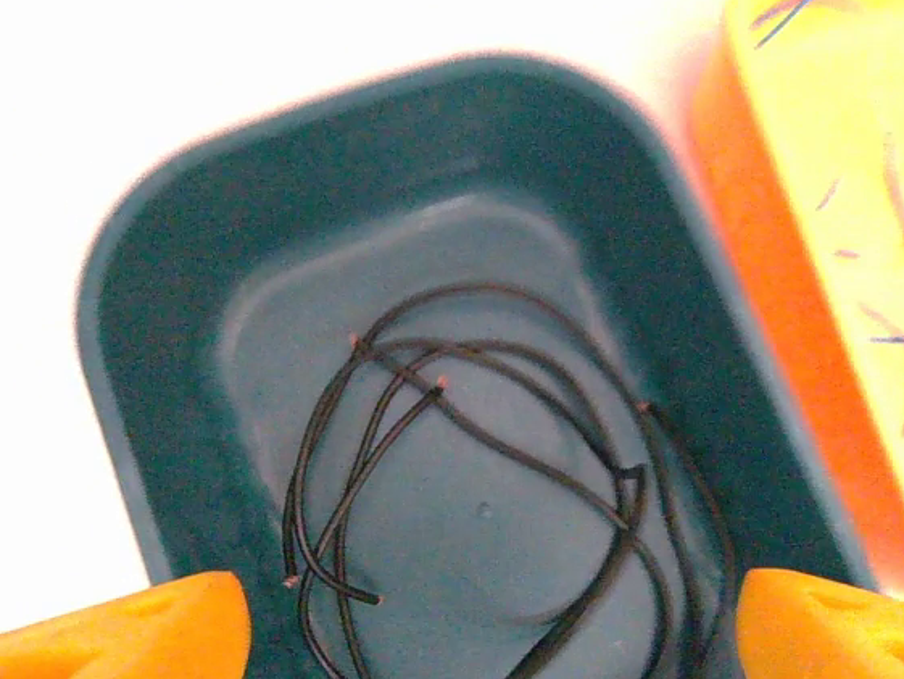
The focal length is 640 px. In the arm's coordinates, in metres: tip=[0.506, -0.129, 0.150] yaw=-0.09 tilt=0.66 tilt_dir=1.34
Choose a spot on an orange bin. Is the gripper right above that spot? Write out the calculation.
Orange bin: pixel (843, 112)
Where the gripper would land: (454, 546)
Offset right in the picture ≈ 0.158 m
Offset up in the picture ≈ 0.166 m
Picture right, in the arm's axes = (cos(yaw), sin(yaw)) = (cos(-0.09), sin(-0.09)) = (0.996, -0.090)
Picture up, in the arm's axes = (-sin(yaw), cos(yaw)) = (0.090, 0.996)
Move = offset right × picture right + offset up × picture up = 0.158 × (0.996, -0.090) + 0.166 × (0.090, 0.996) = (0.172, 0.151) m
Goal = tip + move = (0.506, -0.129) + (0.172, 0.151) = (0.678, 0.022) m
Distance to move = √(0.172² + 0.151²) = 0.229 m
Lined up (within 0.02 m)? 0.229 ≥ 0.02, so no
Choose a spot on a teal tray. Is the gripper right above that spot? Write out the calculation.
Teal tray: pixel (263, 247)
Where the gripper would land: (454, 546)
Offset right in the picture ≈ -0.063 m
Offset up in the picture ≈ 0.099 m
Picture right, in the arm's axes = (cos(yaw), sin(yaw)) = (cos(-0.09), sin(-0.09)) = (0.996, -0.090)
Picture up, in the arm's axes = (-sin(yaw), cos(yaw)) = (0.090, 0.996)
Move = offset right × picture right + offset up × picture up = -0.063 × (0.996, -0.090) + 0.099 × (0.090, 0.996) = (-0.054, 0.104) m
Goal = tip + move = (0.506, -0.129) + (-0.054, 0.104) = (0.452, -0.025) m
Distance to move = √((-0.054)² + 0.104²) = 0.117 m
Lined up (within 0.02 m)? 0.117 ≥ 0.02, so no
